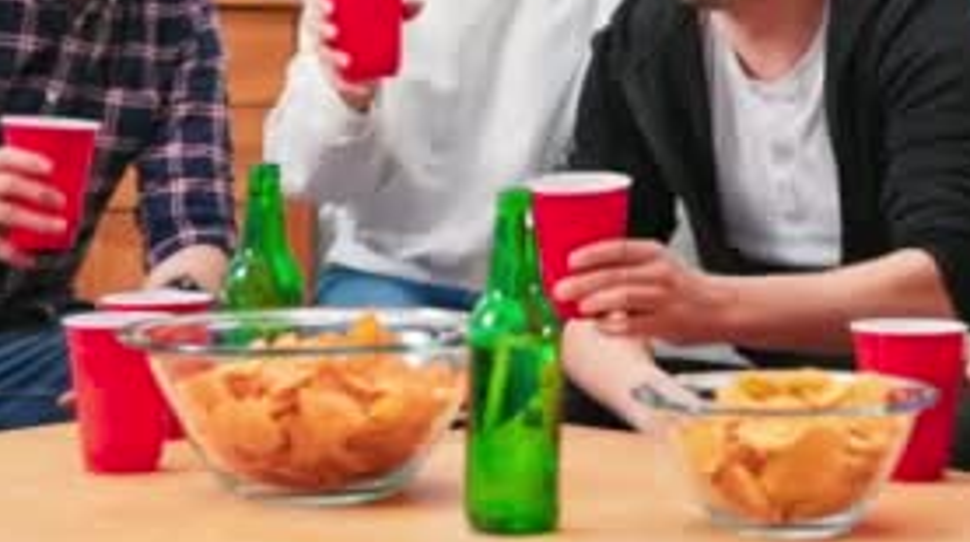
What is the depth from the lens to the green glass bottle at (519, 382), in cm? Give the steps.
Opposite edges: (519, 186), (514, 536)
Actual size parallel to the image plane ≈ 25.4 cm
Size in pixels = √((519 - 514)² + (536 - 186)²) = 350 px
Focal length ≈ 2580 px
Distance from the camera = focal length · actual size / size in pixels = 2580 · 25.4 / 350 = 187.2 cm
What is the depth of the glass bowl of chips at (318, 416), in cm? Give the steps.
Opposite edges: (128, 343), (466, 345)
Actual size parallel to the image plane ≈ 25.7 cm
Size in pixels = √((466 - 128)² + (345 - 343)²) = 338 px
Distance from the camera = focal length · actual size / size in pixels = 2580 · 25.7 / 338 = 196.2 cm
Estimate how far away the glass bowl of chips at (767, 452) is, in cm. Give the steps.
Opposite edges: (635, 394), (934, 394)
Actual size parallel to the image plane ≈ 21.3 cm
Size in pixels = 934 - 635 = 299 px
Distance from the camera = focal length · actual size / size in pixels = 2580 · 21.3 / 299 = 183.8 cm
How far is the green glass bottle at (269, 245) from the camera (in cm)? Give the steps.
Opposite edges: (276, 164), (247, 310)
Actual size parallel to the image plane ≈ 13.3 cm
Size in pixels = √((276 - 247)² + (310 - 164)²) = 149 px
Distance from the camera = focal length · actual size / size in pixels = 2580 · 13.3 / 149 = 230.3 cm
